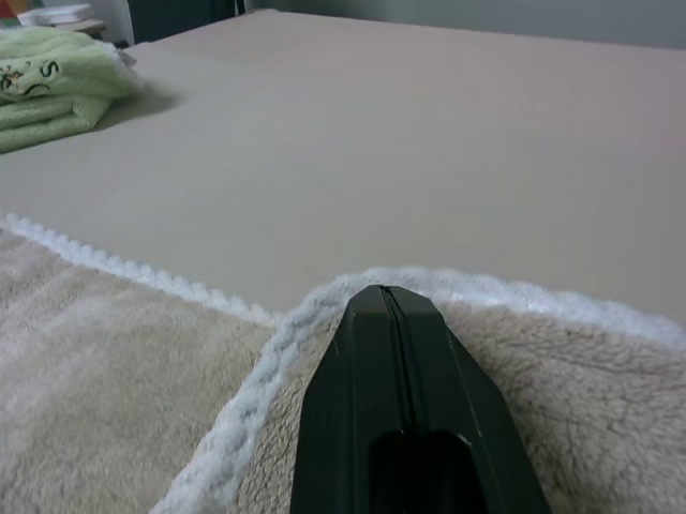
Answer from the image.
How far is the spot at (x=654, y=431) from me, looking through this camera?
The depth is 2.9 in.
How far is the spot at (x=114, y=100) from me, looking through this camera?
The depth is 13.9 in.
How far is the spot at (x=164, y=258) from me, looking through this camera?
The depth is 6.4 in.
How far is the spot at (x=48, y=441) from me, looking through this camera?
The depth is 3.7 in.
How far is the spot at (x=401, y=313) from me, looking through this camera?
The depth is 3.1 in.
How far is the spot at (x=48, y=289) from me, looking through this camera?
The depth is 5.9 in.
